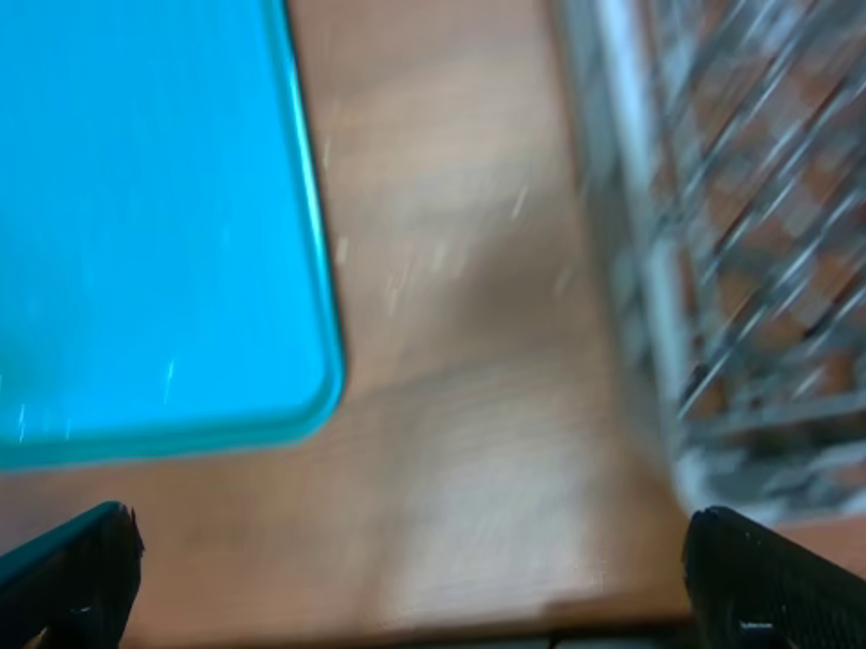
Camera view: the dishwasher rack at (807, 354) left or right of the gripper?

Right.

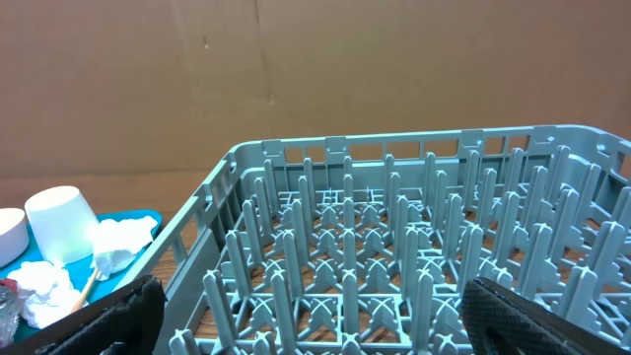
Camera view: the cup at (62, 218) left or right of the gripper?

Left.

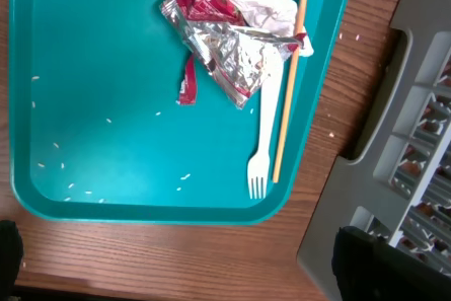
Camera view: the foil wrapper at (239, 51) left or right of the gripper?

Right.

